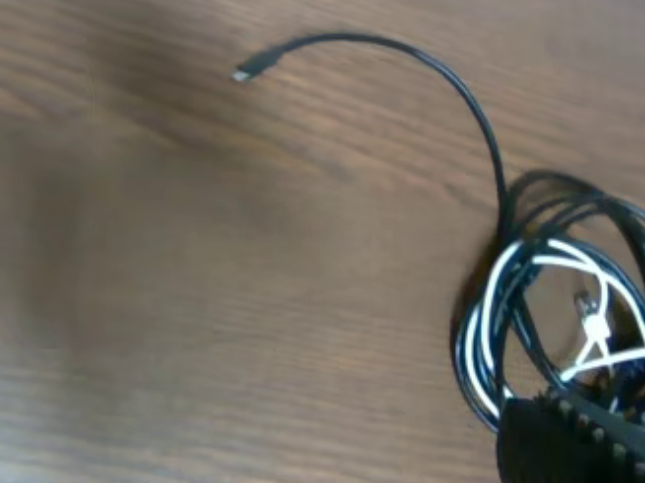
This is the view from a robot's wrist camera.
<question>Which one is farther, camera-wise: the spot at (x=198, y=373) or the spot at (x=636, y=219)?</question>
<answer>The spot at (x=636, y=219).</answer>
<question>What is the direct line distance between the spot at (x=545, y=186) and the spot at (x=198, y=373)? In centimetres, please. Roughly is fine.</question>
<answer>Around 26 centimetres.</answer>
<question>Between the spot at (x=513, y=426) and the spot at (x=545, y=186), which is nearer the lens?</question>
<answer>The spot at (x=513, y=426).</answer>
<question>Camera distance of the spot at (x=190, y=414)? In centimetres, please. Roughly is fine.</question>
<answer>Around 32 centimetres.</answer>
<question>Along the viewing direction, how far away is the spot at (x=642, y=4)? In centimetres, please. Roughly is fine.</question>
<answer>Around 52 centimetres.</answer>
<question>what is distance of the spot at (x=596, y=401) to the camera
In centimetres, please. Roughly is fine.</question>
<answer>Around 41 centimetres.</answer>
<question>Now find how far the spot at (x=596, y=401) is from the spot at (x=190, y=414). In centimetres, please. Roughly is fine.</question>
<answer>Around 24 centimetres.</answer>
